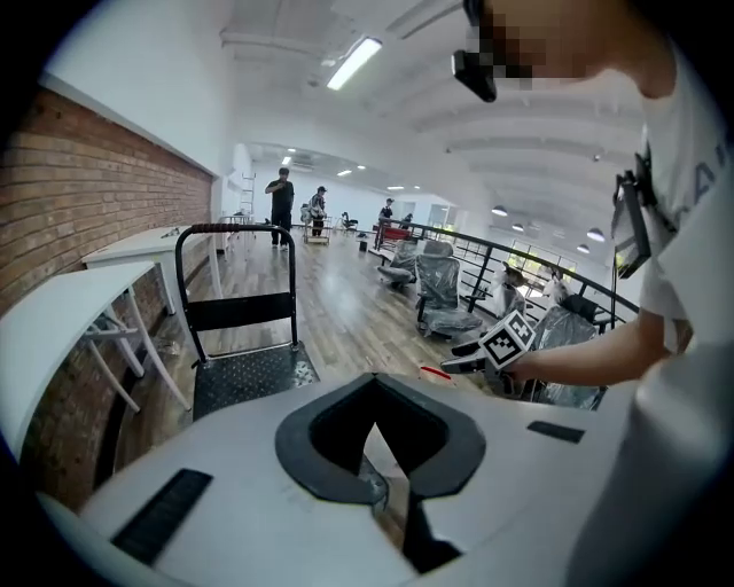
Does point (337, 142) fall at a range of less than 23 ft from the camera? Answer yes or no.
Yes
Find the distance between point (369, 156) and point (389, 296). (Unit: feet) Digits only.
10.8
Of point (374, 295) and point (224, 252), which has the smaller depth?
point (374, 295)
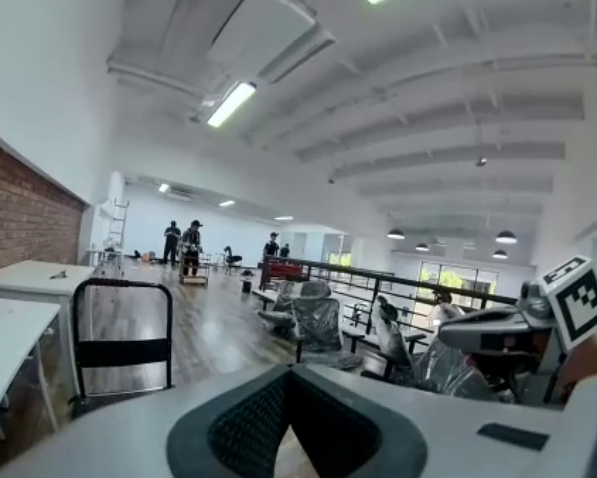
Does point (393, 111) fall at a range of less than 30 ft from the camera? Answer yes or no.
Yes
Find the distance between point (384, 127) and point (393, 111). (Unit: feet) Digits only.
1.8
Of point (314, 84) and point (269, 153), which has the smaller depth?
point (314, 84)
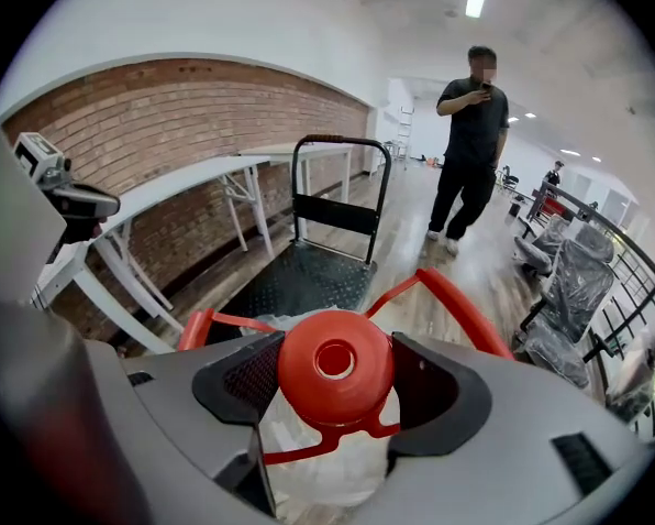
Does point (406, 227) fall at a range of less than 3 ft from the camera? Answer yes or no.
No
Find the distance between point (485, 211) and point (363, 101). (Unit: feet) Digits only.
9.5
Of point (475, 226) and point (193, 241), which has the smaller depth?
point (193, 241)
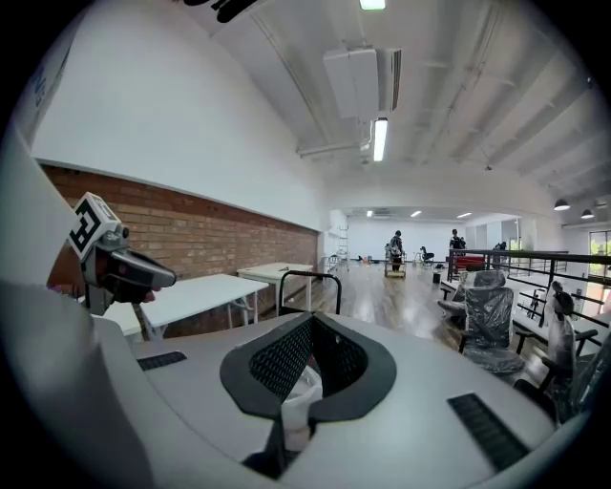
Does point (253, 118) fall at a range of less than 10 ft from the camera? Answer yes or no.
Yes
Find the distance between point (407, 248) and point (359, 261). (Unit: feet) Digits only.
6.8
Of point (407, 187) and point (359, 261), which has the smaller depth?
point (407, 187)
